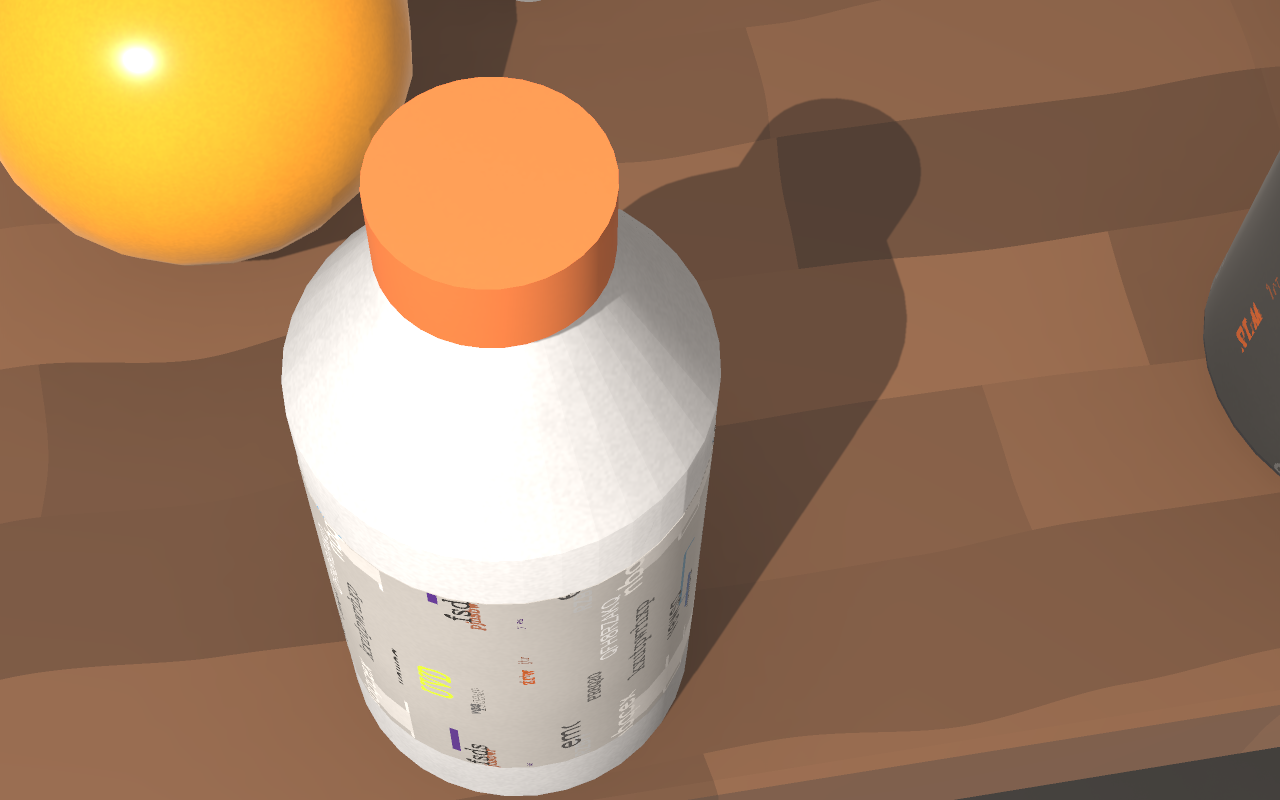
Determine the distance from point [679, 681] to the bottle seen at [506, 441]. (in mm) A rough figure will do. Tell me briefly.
About 112 millimetres, straight-line.

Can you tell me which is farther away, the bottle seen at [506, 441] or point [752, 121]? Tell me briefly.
Point [752, 121] is the more distant one.

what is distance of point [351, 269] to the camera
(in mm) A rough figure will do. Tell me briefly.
I'd estimate 256 millimetres.

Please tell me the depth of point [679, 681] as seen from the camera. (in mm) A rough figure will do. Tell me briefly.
It's about 347 millimetres away.

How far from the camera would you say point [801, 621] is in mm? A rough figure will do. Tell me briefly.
The camera is 356 millimetres from point [801, 621].

